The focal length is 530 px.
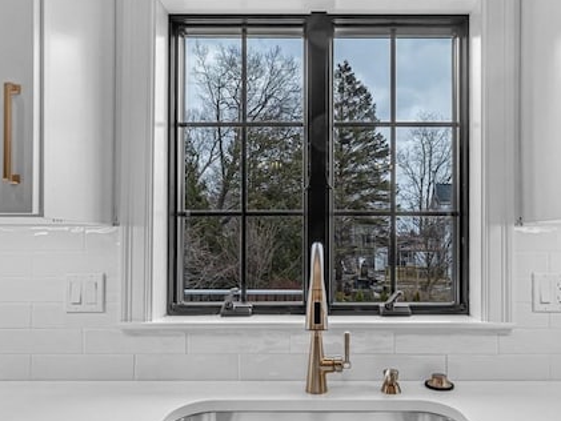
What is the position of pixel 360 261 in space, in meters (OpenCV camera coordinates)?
(0.28, 0.18, 1.81)

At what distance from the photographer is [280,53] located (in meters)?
1.89

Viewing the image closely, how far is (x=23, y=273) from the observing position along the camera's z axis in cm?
168

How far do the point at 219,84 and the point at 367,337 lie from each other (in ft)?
3.31

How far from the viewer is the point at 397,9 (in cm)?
178

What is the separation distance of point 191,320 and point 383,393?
0.65 metres

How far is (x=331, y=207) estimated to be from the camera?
1810 mm

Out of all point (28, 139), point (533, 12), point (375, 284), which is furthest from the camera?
point (375, 284)

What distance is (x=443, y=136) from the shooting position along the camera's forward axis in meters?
1.83

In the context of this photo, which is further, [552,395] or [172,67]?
[172,67]

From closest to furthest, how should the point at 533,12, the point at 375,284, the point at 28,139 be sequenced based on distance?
the point at 28,139 < the point at 533,12 < the point at 375,284

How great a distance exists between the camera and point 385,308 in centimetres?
173

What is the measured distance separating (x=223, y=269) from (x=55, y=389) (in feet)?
2.04

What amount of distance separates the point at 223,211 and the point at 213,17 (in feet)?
2.19

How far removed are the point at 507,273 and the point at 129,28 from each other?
1392 mm

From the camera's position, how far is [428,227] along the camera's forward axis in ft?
5.93

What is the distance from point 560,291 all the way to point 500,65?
28.4 inches

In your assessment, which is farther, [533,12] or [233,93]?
[233,93]

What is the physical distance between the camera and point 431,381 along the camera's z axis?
1.49 metres

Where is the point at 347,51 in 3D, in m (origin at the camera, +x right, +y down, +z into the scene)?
(0.24, -0.56, 1.88)

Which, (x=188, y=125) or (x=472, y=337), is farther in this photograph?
(x=188, y=125)

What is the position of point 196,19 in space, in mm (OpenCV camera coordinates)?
(-287, -658, 1876)

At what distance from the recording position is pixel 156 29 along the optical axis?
1.72 m
